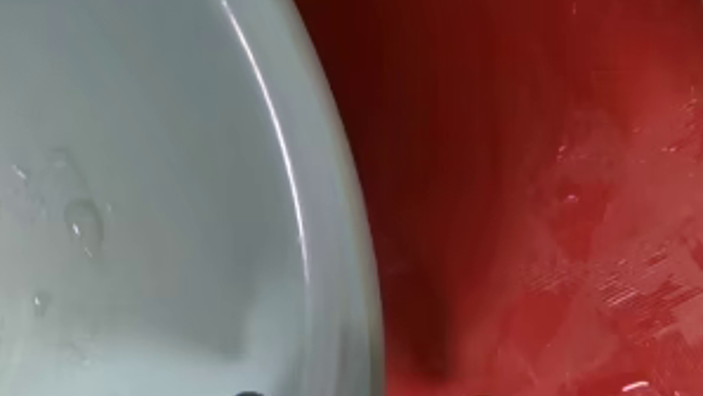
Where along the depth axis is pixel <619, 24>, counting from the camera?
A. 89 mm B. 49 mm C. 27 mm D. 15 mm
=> A. 89 mm
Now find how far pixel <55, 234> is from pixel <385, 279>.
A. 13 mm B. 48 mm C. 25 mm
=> B. 48 mm
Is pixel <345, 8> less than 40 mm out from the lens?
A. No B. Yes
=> A. No
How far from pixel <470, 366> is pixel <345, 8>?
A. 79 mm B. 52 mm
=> B. 52 mm
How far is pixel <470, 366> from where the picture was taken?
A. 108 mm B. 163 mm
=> A. 108 mm
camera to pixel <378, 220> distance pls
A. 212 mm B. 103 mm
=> B. 103 mm
